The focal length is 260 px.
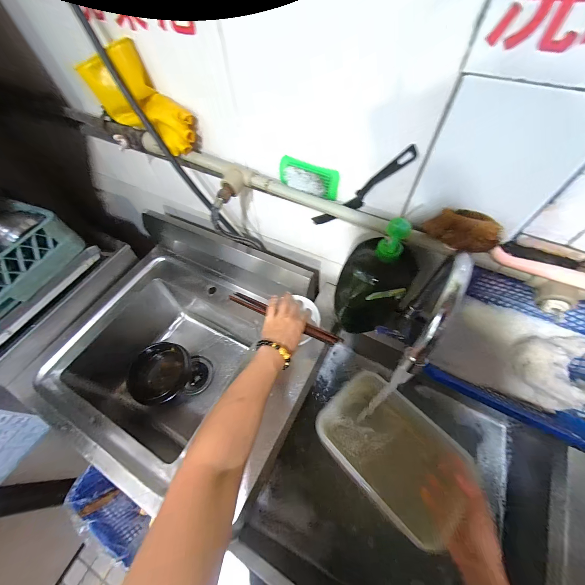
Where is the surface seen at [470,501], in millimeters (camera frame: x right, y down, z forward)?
(242, 283, 349)

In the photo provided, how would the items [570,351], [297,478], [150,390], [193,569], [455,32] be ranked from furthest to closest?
[150,390]
[297,478]
[570,351]
[455,32]
[193,569]

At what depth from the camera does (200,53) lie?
36.5cm

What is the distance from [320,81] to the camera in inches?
14.15

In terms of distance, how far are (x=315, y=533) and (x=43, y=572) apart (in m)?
1.054

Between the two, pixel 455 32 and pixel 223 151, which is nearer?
pixel 455 32

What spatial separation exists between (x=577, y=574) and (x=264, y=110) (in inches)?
33.17

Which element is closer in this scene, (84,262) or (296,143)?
(296,143)

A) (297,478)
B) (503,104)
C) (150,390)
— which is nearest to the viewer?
(503,104)

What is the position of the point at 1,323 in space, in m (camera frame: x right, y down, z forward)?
(-0.627, 0.066, 0.553)

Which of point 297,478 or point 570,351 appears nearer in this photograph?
point 570,351

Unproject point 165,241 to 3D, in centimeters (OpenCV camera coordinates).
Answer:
(-36.0, -14.4, 73.2)

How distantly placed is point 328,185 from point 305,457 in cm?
58.3

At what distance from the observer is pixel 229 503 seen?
0.256 meters

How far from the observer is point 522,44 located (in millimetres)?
227

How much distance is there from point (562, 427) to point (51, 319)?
0.987 meters

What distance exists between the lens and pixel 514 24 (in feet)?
0.723

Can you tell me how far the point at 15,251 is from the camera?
20.87 inches

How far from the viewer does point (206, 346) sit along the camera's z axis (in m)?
0.809

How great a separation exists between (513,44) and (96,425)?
81.0 cm

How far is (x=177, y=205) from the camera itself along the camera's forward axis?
2.452 ft

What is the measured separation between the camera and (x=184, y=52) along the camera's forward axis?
374mm

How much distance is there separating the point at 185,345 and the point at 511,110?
0.868m
